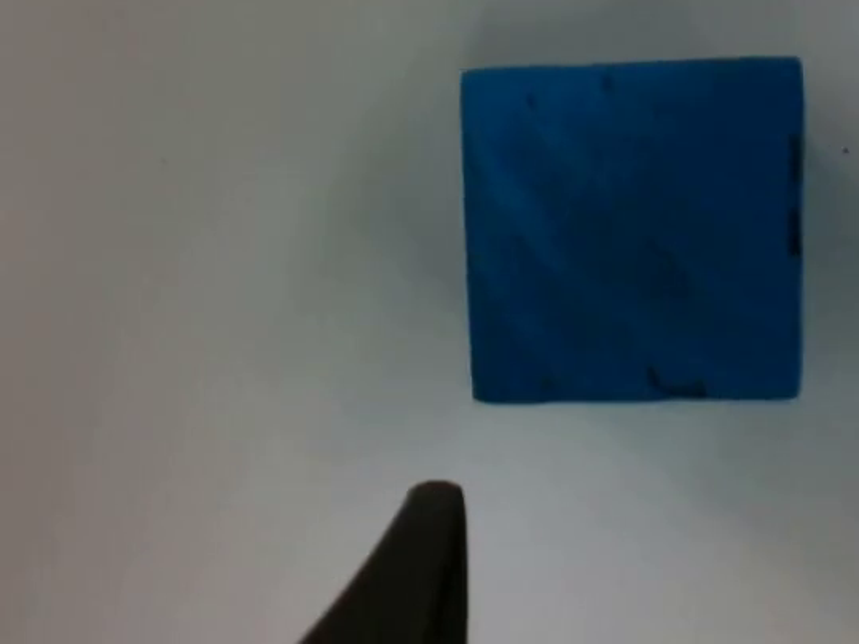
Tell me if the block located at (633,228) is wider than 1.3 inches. yes
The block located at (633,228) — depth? 14.5 centimetres
